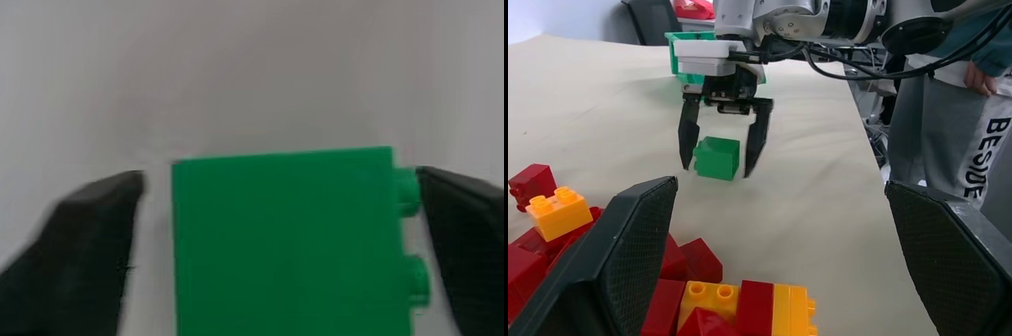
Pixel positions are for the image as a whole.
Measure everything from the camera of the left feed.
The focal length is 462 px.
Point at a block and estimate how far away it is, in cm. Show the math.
Position in the image: (290, 250)
Endpoints: (174, 257), (402, 242)
Apparent size = √((402 − 174)² + (257 − 242)²) = 228 px
Real size ≈ 3.9 cm
Distance from the camera = focal length × real size ÷ apparent size = 462 × 3.9 ÷ 228 = 7.9 cm
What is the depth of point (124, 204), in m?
0.089
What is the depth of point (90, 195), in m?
0.084
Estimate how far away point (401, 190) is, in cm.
8.2
